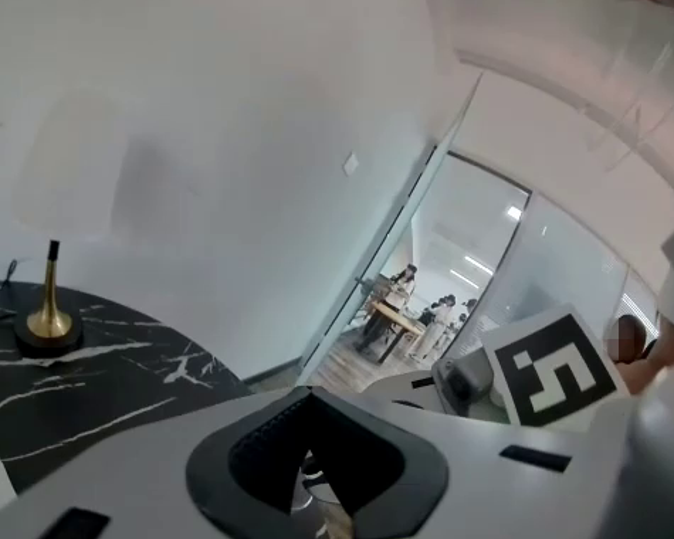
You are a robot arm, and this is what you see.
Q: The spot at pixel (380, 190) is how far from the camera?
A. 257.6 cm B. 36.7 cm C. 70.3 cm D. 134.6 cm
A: D.
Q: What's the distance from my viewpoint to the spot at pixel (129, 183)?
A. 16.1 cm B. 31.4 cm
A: B.
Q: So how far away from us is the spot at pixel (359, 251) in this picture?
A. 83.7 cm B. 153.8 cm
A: B.
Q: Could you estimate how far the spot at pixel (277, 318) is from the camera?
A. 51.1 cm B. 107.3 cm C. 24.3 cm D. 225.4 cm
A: B.
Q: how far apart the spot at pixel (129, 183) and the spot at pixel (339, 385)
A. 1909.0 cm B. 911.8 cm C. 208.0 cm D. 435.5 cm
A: C.
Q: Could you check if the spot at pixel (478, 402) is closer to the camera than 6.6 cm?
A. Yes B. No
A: B.
